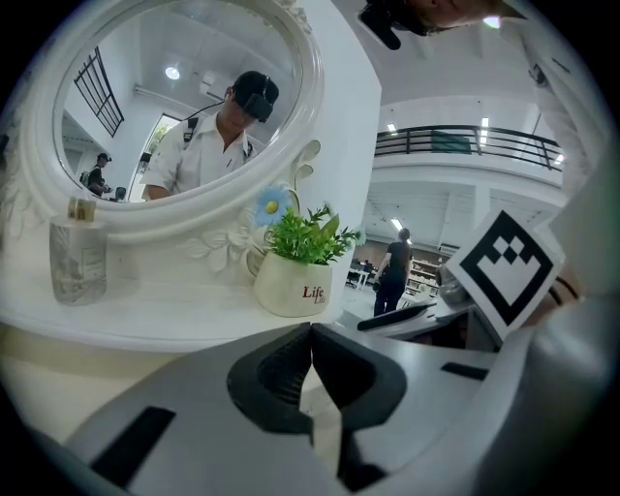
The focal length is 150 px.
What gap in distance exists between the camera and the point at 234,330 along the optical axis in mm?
133

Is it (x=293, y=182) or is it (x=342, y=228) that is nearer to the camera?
(x=293, y=182)

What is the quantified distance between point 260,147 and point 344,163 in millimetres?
304

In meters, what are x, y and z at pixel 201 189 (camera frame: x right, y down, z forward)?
(-0.146, -0.082, 0.163)

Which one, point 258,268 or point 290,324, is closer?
point 290,324

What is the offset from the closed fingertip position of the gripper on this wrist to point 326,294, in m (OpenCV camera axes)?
(0.019, 0.018, 0.120)

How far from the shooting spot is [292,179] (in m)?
0.27

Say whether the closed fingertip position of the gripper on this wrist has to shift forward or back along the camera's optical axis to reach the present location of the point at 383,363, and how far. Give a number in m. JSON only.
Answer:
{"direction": "back", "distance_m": 0.062}

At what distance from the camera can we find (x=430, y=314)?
98 millimetres

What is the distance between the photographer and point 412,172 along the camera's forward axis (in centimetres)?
220.7

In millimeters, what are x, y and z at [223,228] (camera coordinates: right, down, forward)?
(-134, -34, 205)

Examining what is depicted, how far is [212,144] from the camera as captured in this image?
0.18 metres

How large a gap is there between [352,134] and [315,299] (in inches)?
21.88

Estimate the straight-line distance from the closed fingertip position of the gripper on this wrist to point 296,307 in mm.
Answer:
88

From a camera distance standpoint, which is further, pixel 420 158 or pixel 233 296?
pixel 420 158

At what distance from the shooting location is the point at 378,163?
8.447 feet

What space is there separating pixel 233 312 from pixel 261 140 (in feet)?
0.95

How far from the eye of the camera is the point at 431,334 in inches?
3.23

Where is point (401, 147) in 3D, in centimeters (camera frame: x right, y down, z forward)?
(196.0, -221.1, 248.3)

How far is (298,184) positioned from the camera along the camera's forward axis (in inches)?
11.85

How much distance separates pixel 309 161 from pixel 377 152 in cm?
360.9

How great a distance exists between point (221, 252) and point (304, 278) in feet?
0.45

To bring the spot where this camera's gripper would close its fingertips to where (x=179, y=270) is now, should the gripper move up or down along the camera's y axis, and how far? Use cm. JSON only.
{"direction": "up", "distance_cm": 2.3}

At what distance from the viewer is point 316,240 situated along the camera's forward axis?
16.9cm

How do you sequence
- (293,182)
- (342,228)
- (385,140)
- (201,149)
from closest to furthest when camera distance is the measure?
(201,149) → (293,182) → (342,228) → (385,140)

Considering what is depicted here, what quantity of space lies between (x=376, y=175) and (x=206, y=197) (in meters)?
3.26

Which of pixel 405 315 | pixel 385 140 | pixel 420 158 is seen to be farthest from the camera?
pixel 385 140
